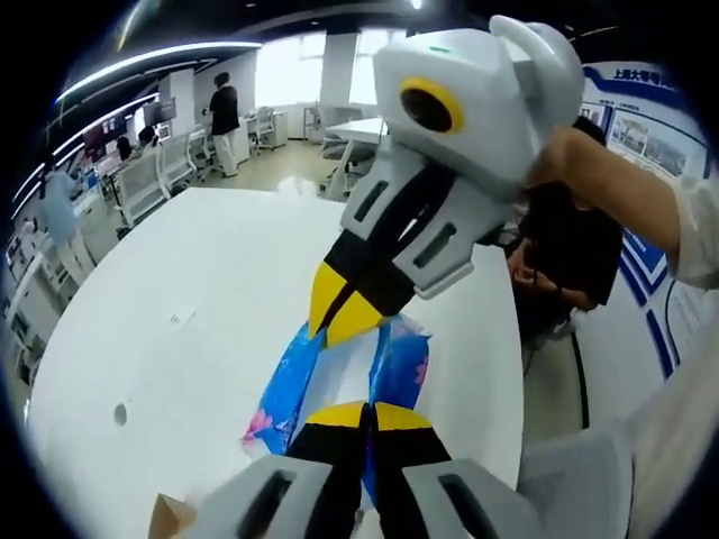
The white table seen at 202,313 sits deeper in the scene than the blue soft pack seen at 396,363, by 20.4 cm.
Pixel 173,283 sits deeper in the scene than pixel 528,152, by 31.2 cm.
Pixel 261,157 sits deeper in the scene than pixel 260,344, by 276.2 cm.
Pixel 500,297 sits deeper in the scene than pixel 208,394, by 18.9 cm.
